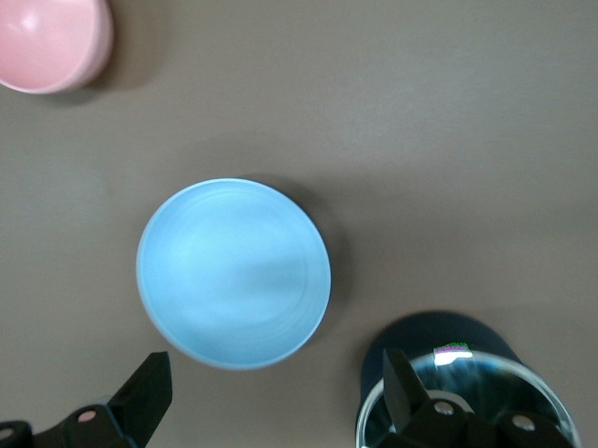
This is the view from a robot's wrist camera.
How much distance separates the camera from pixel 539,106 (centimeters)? About 31.9 centimeters
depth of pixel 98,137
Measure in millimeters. About 390 millimeters
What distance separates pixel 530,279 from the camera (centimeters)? About 34.8 centimeters
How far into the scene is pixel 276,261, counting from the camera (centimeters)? About 38.4 centimeters
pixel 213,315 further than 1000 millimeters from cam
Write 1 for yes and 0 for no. 0
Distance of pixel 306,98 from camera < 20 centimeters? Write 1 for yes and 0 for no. 0
